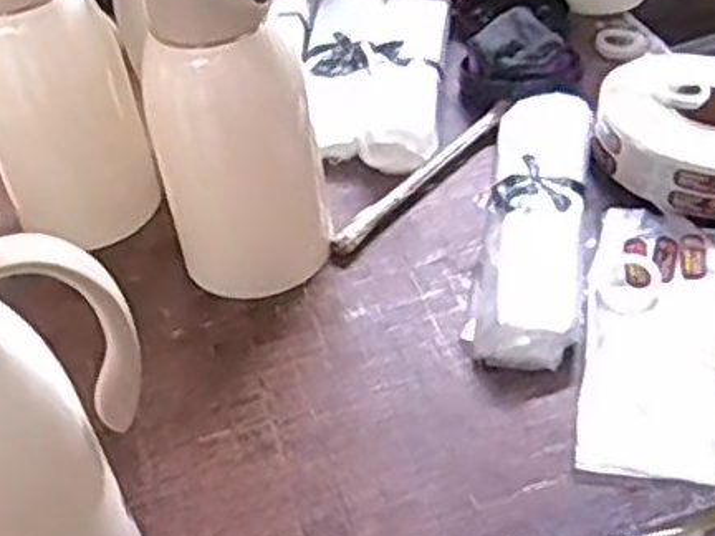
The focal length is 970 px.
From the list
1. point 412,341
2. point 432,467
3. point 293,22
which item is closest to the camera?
point 432,467

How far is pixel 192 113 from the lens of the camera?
0.739 metres

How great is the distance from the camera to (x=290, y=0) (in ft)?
3.672

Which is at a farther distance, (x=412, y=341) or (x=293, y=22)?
(x=293, y=22)

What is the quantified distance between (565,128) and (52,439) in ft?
1.889

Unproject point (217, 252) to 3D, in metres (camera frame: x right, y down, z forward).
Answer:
(-0.118, -0.014, 0.822)

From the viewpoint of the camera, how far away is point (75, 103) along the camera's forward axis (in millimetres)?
837

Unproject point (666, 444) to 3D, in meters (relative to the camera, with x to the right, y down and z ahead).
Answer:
(0.217, 0.123, 0.677)

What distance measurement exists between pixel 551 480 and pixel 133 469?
297mm

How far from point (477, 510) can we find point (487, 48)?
541 mm

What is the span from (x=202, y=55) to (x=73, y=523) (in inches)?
13.53

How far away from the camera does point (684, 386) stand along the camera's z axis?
0.708 metres

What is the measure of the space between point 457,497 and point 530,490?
0.166 feet

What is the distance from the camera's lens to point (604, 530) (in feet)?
2.094

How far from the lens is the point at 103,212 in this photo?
90.4 centimetres

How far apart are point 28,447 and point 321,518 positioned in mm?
210

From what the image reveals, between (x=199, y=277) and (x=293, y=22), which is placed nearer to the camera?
(x=199, y=277)

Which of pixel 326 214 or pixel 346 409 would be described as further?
pixel 326 214

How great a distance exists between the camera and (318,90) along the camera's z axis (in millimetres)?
1005

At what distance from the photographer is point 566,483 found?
2.197 feet

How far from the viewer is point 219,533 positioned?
2.173 ft

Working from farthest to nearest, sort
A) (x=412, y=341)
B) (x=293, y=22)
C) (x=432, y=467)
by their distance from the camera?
(x=293, y=22), (x=412, y=341), (x=432, y=467)

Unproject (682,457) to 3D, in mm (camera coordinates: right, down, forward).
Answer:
(226, 131, 670)
